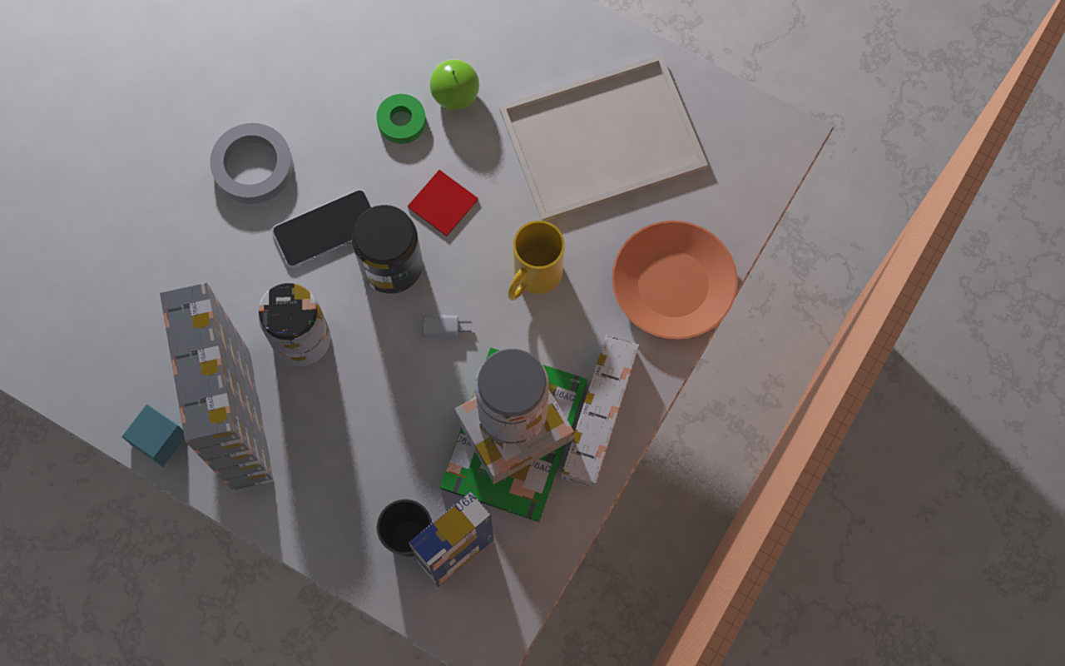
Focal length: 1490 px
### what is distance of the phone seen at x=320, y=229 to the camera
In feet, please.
approximately 7 feet

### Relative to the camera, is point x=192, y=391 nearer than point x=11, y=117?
yes

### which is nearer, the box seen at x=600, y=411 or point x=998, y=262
the box seen at x=600, y=411

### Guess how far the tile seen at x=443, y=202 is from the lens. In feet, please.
approximately 7 feet

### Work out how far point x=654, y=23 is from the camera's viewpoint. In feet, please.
approximately 9 feet

